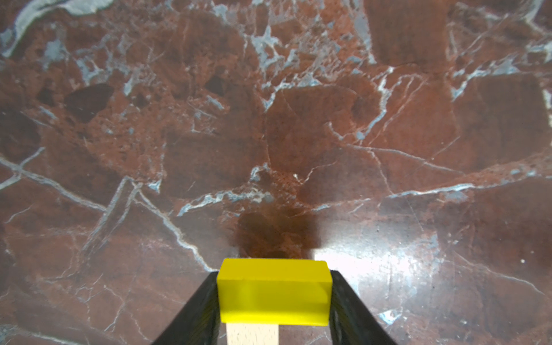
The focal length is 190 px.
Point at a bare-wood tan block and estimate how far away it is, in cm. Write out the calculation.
Position in the image: (252, 334)
Edge pixels: (226, 334), (278, 334)
Apparent size = 278 - 226 = 52 px
True size ≈ 2.9 cm
Distance = focal length × true size / apparent size = 190 × 2.9 / 52 = 10.6 cm
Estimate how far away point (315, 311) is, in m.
0.085
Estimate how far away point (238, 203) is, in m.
0.107
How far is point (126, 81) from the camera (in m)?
0.097
